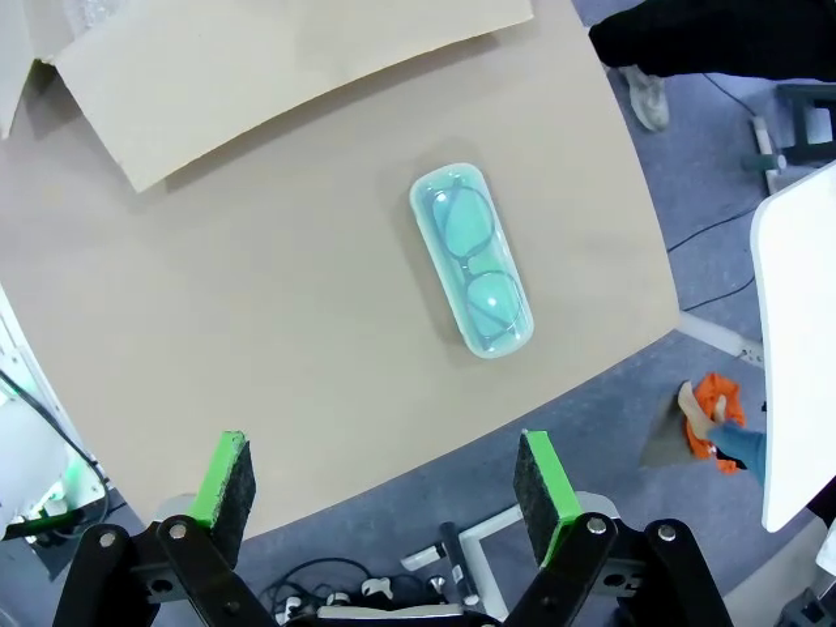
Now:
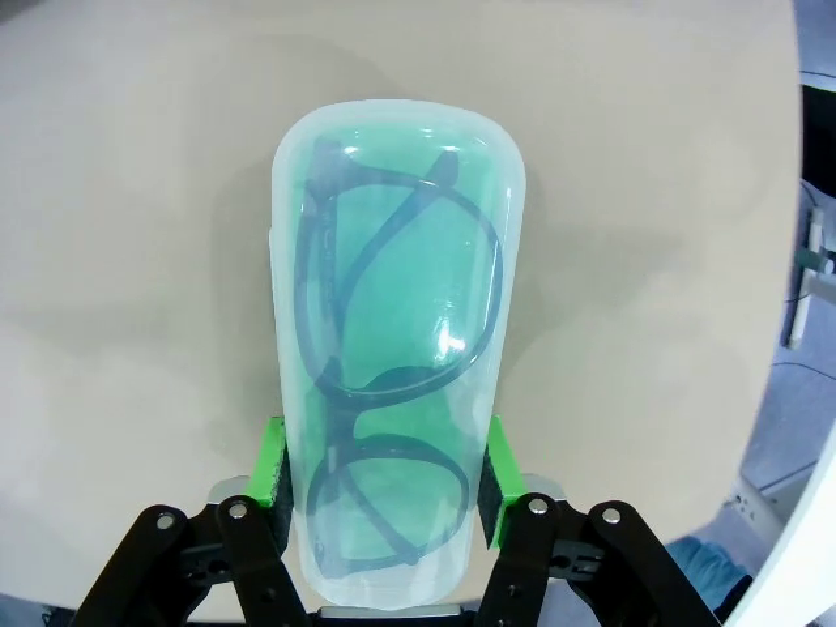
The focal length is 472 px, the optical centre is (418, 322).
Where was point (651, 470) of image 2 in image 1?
[612, 291]
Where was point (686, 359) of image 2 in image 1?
[598, 226]
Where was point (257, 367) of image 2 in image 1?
[409, 281]
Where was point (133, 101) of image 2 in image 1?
[329, 183]
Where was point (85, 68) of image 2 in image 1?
[299, 174]
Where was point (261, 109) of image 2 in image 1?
[385, 175]
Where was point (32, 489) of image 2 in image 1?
[282, 412]
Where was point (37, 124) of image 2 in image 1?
[278, 202]
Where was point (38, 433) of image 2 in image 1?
[291, 365]
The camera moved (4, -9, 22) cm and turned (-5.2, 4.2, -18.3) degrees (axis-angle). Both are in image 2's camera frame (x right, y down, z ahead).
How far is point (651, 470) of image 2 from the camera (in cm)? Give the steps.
In image 1: (612, 291)
Lens distortion: too large to triangulate
Estimated depth ~ 21.5 cm
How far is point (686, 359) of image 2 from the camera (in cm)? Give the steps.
In image 1: (598, 226)
Lens distortion: too large to triangulate
Estimated depth ~ 18.9 cm
